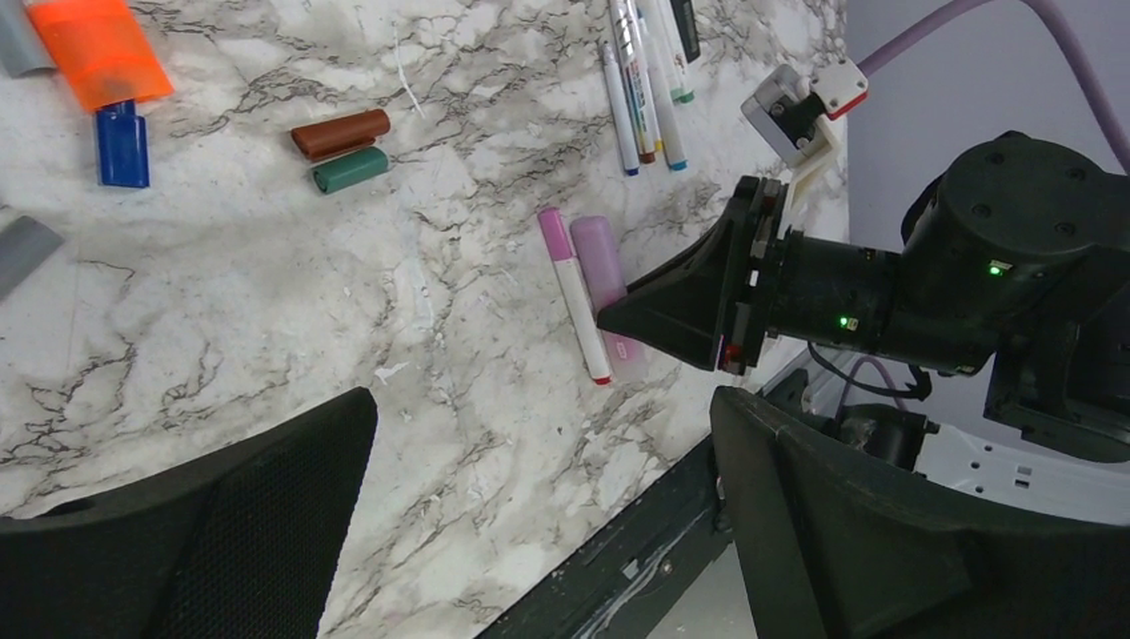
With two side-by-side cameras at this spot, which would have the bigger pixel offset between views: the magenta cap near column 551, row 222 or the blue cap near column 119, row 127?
the blue cap

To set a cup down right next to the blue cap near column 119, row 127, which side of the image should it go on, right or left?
left

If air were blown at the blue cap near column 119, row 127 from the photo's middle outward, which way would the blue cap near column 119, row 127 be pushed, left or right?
left

